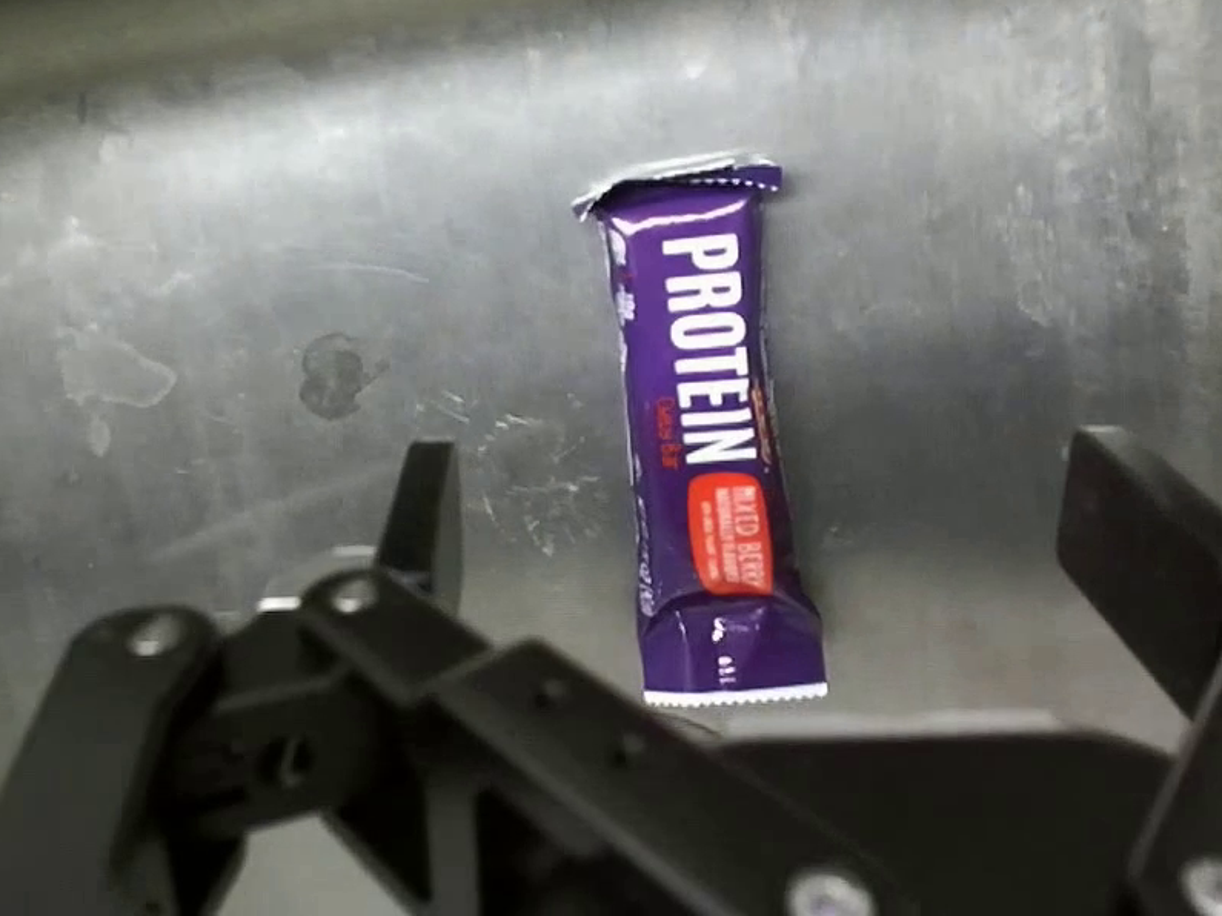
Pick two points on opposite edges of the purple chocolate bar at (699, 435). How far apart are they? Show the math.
Actual size ≈ 14.0 cm
Edges: (675, 160), (723, 702)
Size in pixels = √((723 - 675)² + (702 - 160)²) = 544 px
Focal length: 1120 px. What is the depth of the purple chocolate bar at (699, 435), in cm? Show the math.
Distance = focal length · actual size / size in pixels = 1120 · 14.0 / 544 = 28.8 cm
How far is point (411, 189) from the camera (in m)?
0.292
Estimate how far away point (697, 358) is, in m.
0.272
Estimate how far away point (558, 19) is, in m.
0.275
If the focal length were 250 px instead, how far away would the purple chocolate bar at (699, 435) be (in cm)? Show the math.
Distance = focal length · actual size / size in pixels = 250 · 14.0 / 544 = 6.4 cm
